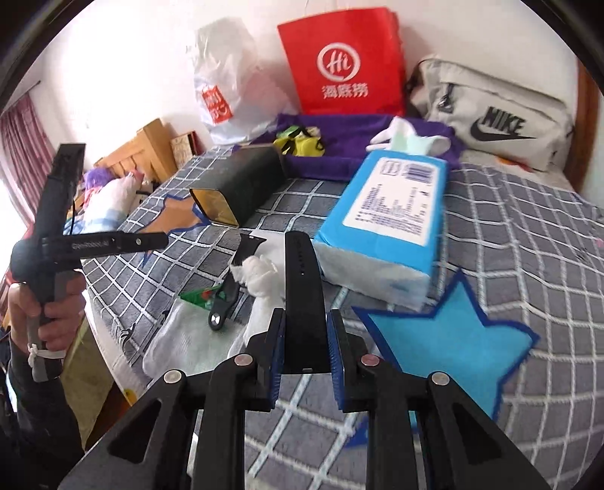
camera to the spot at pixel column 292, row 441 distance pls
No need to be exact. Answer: Roughly 0.12 metres.
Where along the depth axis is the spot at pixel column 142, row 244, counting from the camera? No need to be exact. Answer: I'd estimate 0.18 metres.
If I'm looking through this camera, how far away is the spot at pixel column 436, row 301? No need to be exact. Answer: It's 0.17 metres away.
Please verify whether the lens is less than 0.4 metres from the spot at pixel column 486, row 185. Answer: Yes
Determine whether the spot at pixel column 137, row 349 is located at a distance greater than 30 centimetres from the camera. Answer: No
